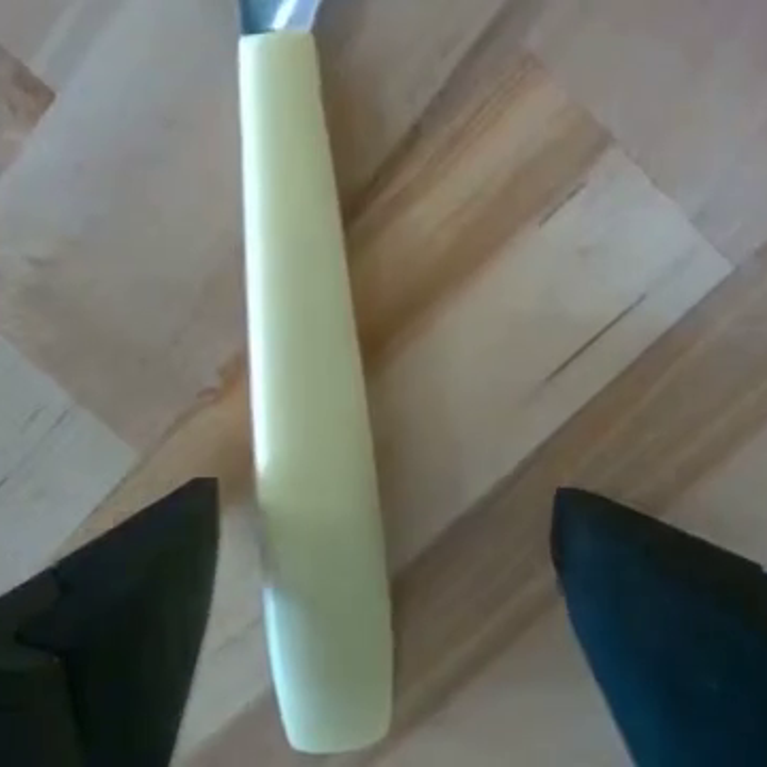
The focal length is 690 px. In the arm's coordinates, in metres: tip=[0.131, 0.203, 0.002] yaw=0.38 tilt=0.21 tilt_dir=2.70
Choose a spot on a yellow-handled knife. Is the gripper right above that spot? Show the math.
Yellow-handled knife: at (307, 384)
Where the gripper would land: (387, 510)
Error right in the picture ≈ -0.011 m
Error up in the picture ≈ 0.022 m
Picture right, in the arm's axes = (cos(yaw), sin(yaw)) = (cos(0.38), sin(0.38)) = (0.929, 0.371)
Picture up, in the arm's axes = (-sin(yaw), cos(yaw)) = (-0.371, 0.929)
Move = error right × picture right + error up × picture up = -0.011 × (0.929, 0.371) + 0.022 × (-0.371, 0.929) = (-0.018, 0.016) m
Target = tip + move = (0.131, 0.203) + (-0.018, 0.016) = (0.113, 0.219) m
Length of the move = √((-0.018)² + 0.016²) = 0.024 m
Lined up (within 0.02 m)? 0.024 ≥ 0.02, so no
